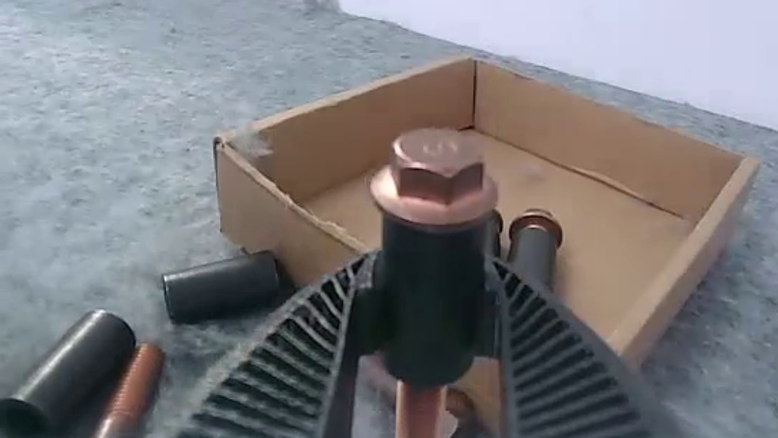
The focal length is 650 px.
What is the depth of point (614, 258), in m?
0.26
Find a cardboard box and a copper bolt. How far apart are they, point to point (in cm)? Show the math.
Cardboard box: pixel (647, 199), depth ≈ 30.3 cm
Copper bolt: pixel (129, 404), depth ≈ 17.9 cm
Gap in the image plane ≈ 18.5 cm
Depth gap = 30.3 - 17.9 = 12.4 cm
Straight-line distance = √(gap in the image plane² + depth gap²) = √(18.5² + 12.4²) = 22.3 cm
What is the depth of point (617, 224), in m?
0.28
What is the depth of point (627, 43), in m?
0.43
